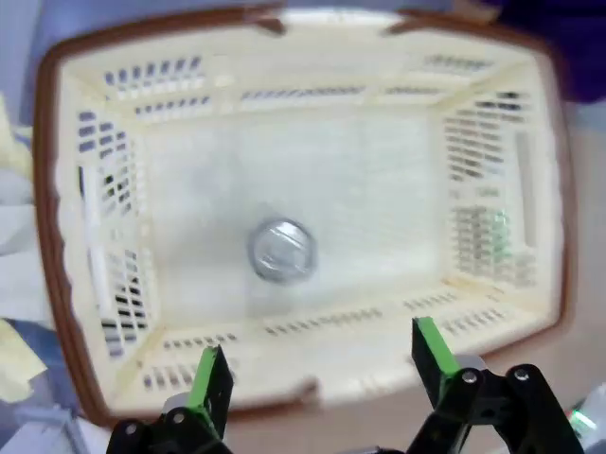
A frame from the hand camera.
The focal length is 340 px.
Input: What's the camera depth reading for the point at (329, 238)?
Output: In this image, the depth of the point at (329, 238) is roughly 39.4cm.
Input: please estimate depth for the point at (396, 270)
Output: Relative to the camera, the point at (396, 270) sits at a depth of 40.9cm.
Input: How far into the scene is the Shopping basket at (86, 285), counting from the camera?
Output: Seen from the camera, the Shopping basket at (86, 285) lies at a depth of 19.8cm.
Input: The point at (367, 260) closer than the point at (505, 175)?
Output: nope
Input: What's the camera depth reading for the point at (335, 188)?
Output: The camera sees the point at (335, 188) at a depth of 39.1cm.
